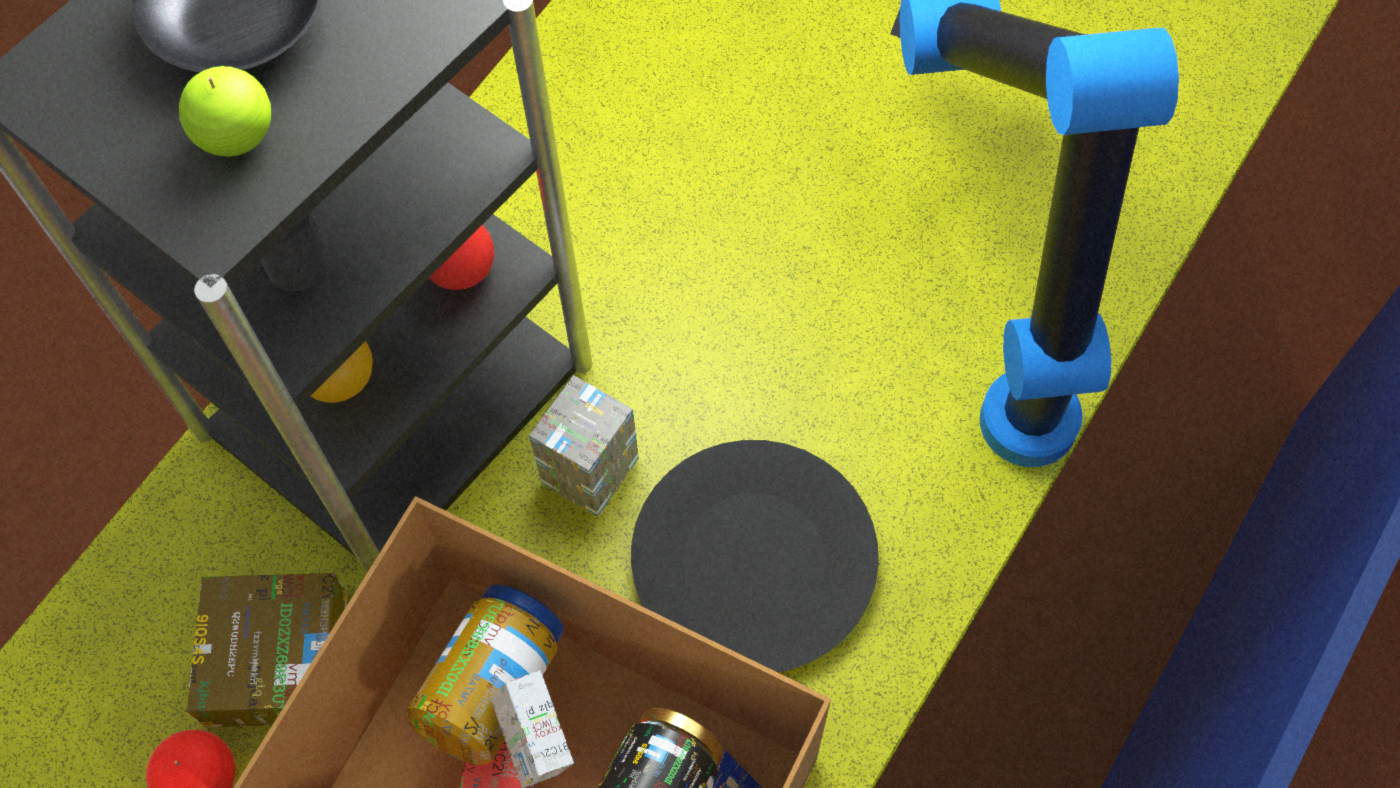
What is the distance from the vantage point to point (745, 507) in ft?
5.335

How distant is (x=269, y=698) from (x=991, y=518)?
0.723 m

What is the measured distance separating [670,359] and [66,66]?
726mm

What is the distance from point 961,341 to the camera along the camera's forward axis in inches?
67.25

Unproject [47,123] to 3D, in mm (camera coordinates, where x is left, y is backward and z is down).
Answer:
(456, -1123, -189)

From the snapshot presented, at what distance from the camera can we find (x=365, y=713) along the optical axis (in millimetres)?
1512

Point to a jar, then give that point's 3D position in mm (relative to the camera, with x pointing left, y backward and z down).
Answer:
[480,669], at (188, -1378, 236)

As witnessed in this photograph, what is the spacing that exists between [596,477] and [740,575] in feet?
0.583

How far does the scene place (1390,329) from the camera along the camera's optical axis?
6.898 ft

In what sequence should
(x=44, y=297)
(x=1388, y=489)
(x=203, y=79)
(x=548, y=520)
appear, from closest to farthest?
(x=203, y=79) → (x=1388, y=489) → (x=548, y=520) → (x=44, y=297)

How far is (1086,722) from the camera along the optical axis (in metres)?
2.472

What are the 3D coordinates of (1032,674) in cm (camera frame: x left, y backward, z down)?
(-51.8, -250.5, 43.7)

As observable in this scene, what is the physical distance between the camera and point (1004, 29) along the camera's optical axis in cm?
138.7

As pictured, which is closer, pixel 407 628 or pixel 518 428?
pixel 407 628

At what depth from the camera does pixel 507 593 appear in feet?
4.659

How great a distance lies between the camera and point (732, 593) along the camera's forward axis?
1.587 meters

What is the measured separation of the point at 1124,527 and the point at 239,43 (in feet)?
6.039

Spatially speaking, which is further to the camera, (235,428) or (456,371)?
(235,428)
